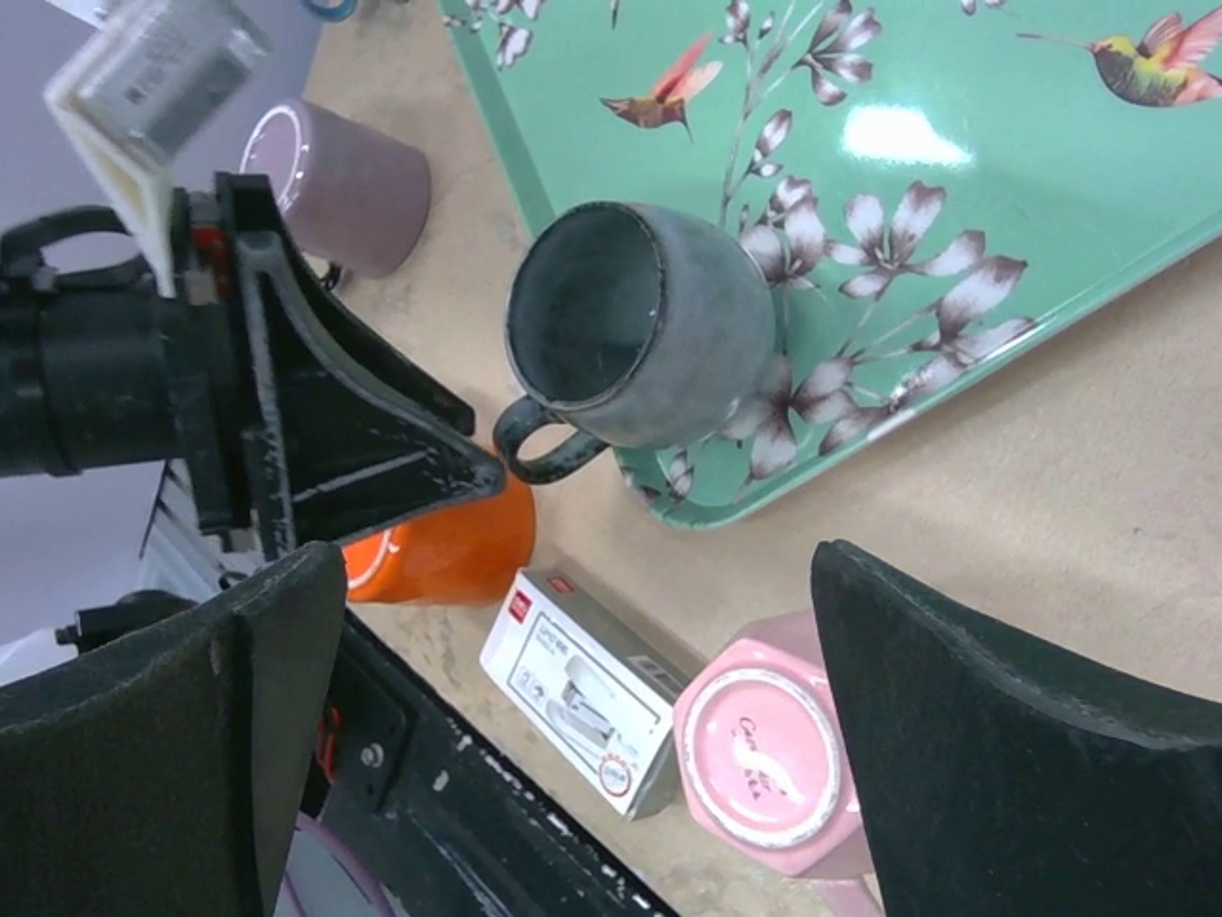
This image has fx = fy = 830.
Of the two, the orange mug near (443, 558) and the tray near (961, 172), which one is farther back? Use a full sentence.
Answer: When the orange mug near (443, 558) and the tray near (961, 172) are compared by camera distance, the farther is the orange mug.
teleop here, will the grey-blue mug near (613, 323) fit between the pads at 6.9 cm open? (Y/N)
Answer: N.
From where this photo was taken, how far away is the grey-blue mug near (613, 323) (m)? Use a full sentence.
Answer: The distance from the camera to the grey-blue mug near (613, 323) is 0.325 m.
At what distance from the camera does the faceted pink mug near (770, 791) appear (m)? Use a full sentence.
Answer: Seen from the camera, the faceted pink mug near (770, 791) lies at a depth of 0.224 m.
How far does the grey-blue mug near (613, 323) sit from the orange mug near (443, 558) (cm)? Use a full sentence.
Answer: Between the orange mug near (443, 558) and the grey-blue mug near (613, 323), the distance is 14.7 cm.
